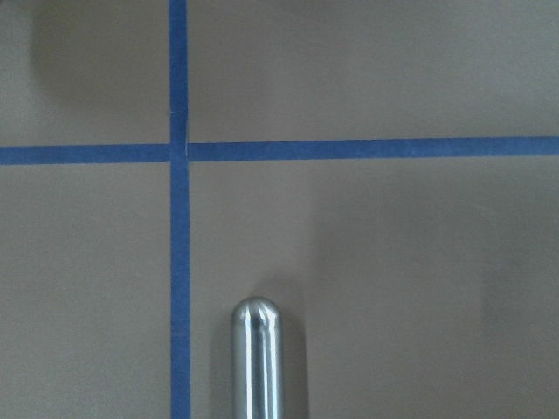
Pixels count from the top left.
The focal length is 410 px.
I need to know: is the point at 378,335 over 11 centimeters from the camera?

Yep

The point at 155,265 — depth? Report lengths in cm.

The range from the camera to the point at 155,265 is 20.6 centimeters.

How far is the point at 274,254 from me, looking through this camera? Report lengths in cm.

The point at 274,254 lies at roughly 20.5 centimeters from the camera.

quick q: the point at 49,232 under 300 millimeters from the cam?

Yep

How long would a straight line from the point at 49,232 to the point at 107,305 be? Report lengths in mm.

The straight-line distance between the point at 49,232 and the point at 107,305 is 49 millimeters.

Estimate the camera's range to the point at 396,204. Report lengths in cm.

Seen from the camera, the point at 396,204 lies at a depth of 20.4 centimeters.

